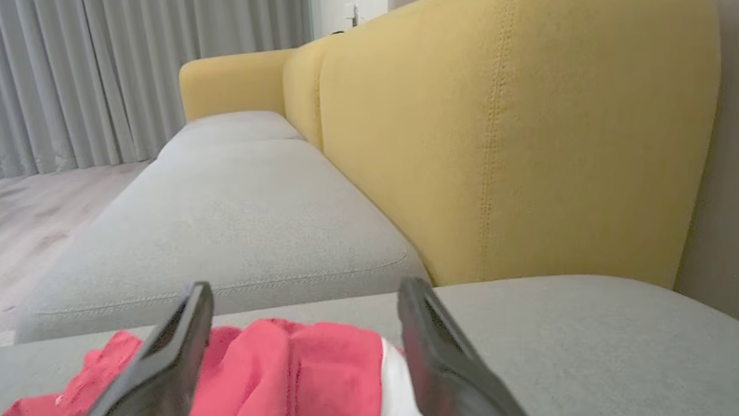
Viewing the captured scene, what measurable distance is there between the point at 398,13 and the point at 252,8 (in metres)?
2.80

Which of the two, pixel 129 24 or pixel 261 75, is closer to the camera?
pixel 261 75

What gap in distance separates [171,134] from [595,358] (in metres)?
3.53

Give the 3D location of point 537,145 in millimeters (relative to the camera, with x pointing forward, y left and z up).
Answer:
(546, -181, 66)

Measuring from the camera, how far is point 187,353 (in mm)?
84

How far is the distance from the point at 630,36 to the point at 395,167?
1.186 feet

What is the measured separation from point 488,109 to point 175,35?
3282 millimetres

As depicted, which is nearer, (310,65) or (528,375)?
(528,375)

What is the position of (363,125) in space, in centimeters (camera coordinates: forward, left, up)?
(101.0, 1.5, 17.3)

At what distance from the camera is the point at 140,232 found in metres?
0.67

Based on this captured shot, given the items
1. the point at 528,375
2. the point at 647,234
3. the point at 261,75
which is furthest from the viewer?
the point at 261,75

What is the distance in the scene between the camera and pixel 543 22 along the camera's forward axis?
525mm

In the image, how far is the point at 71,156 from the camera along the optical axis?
126.73 inches

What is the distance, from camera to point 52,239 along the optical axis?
174.4 cm

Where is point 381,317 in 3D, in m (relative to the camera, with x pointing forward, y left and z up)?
(0.393, -0.010, -0.094)

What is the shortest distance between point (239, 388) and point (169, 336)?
15.7 centimetres

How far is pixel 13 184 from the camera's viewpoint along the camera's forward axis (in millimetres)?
2838

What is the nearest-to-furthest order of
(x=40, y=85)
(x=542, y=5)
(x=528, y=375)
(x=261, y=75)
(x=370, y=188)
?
(x=528, y=375) → (x=542, y=5) → (x=370, y=188) → (x=261, y=75) → (x=40, y=85)

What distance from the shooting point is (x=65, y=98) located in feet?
10.22

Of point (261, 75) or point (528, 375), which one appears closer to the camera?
point (528, 375)

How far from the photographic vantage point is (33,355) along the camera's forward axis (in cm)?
33.9

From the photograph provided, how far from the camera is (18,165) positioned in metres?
3.12

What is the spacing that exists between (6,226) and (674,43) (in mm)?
2506
